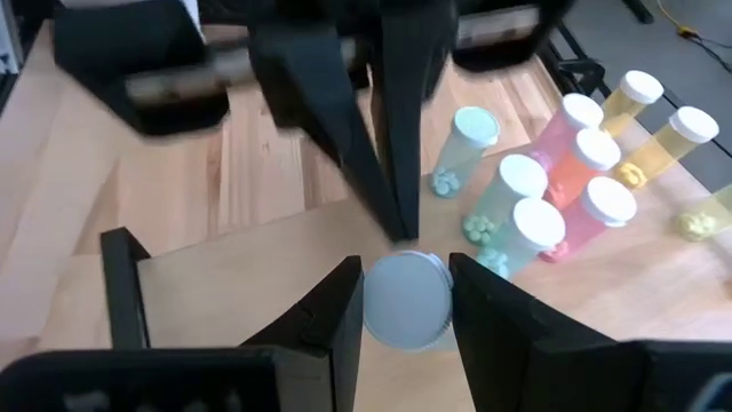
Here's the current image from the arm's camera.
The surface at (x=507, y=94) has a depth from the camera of 0.549 m.
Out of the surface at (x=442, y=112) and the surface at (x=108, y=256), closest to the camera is the surface at (x=108, y=256).
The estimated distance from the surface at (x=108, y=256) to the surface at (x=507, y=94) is 0.533 m.
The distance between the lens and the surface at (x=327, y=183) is 0.416 m.
